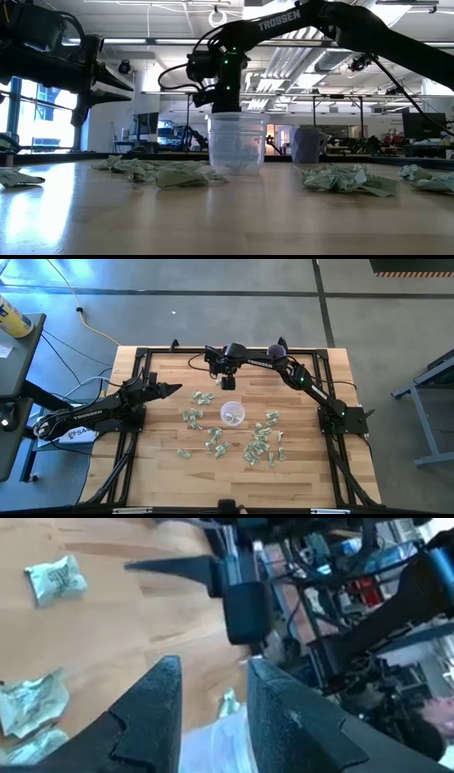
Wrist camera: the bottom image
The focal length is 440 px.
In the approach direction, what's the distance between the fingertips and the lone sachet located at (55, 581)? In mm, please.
200 millimeters
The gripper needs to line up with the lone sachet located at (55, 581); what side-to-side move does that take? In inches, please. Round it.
left by 4 inches
